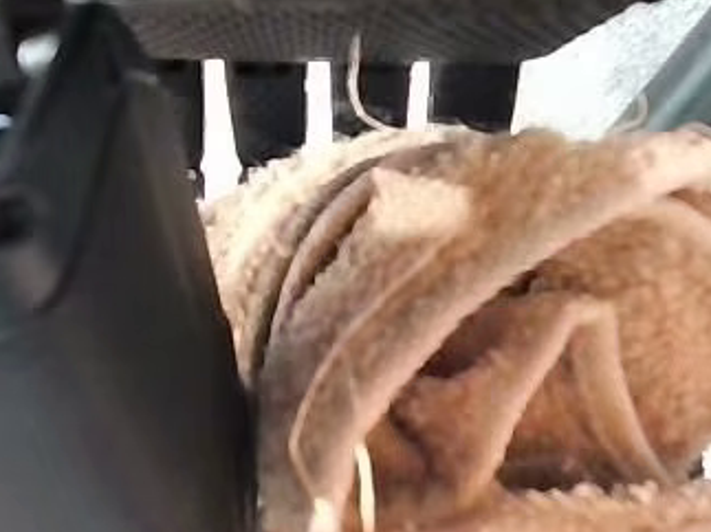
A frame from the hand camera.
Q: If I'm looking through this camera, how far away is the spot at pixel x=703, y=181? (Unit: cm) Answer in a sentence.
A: From the viewpoint of this photo, the spot at pixel x=703, y=181 is 8.0 centimeters away.
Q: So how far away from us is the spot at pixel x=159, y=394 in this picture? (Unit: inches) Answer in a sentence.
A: The spot at pixel x=159, y=394 is at a depth of 2.5 inches.
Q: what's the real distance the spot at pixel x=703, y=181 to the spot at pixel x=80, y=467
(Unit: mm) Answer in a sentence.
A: The direct distance between the spot at pixel x=703, y=181 and the spot at pixel x=80, y=467 works out to 74 millimeters.
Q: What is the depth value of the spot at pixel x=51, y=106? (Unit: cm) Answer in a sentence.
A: The spot at pixel x=51, y=106 appears at a camera distance of 4.7 centimeters.
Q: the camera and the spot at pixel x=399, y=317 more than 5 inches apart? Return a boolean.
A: false
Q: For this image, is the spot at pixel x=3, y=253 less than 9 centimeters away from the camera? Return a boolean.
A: true
